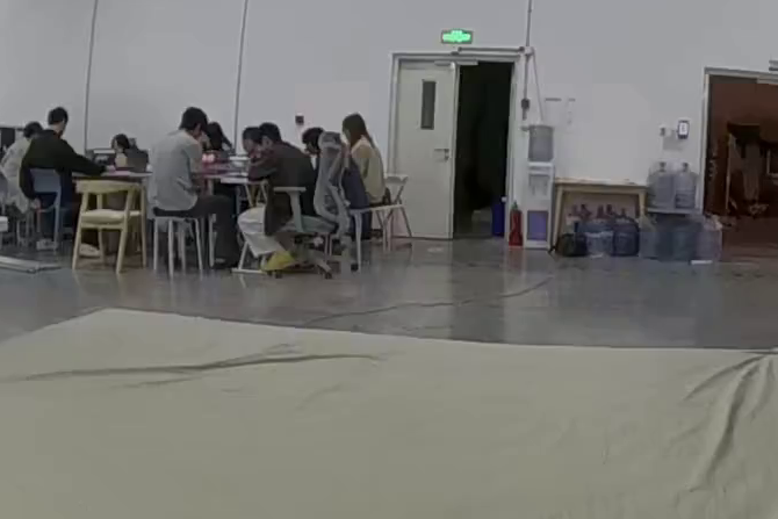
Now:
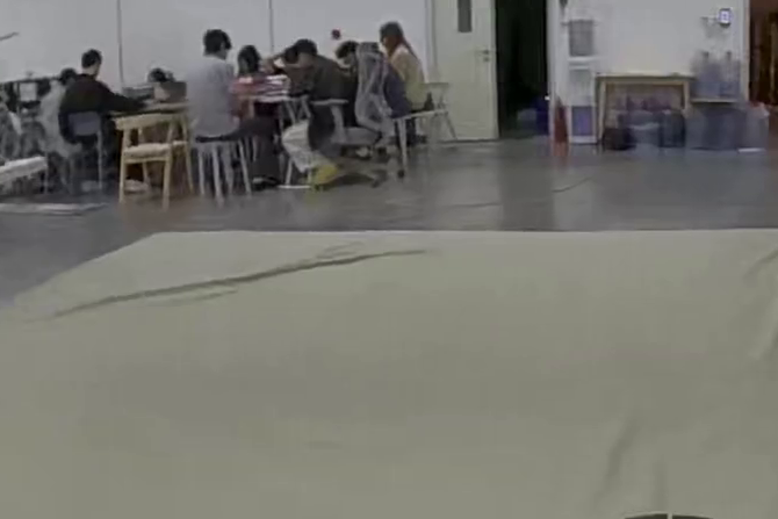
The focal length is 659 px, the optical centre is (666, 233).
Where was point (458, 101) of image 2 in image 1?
[415, 197]
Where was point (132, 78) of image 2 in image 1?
[96, 140]
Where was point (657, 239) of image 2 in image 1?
[602, 356]
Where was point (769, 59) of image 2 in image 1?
[725, 170]
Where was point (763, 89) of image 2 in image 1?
[718, 201]
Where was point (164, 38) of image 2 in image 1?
[130, 102]
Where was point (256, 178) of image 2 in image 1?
[210, 257]
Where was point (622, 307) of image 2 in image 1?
[563, 425]
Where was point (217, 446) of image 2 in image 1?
out of view
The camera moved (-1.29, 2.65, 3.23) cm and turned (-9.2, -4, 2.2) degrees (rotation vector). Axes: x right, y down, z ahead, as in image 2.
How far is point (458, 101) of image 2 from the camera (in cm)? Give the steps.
In image 1: (415, 197)
Lens distortion: too large to triangulate
Depth ≈ 706.3 cm
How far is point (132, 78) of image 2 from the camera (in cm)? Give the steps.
In image 1: (96, 140)
Lens distortion: too large to triangulate
Depth ≈ 644.7 cm
